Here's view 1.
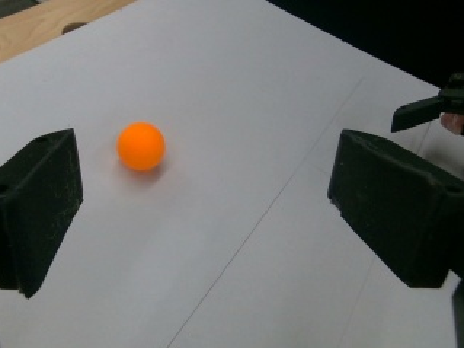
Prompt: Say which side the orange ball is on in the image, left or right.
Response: left

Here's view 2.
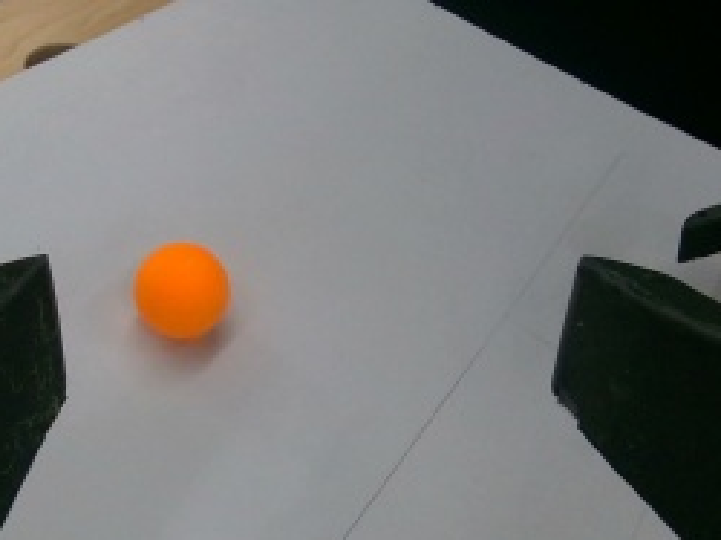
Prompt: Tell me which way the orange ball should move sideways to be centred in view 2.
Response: right

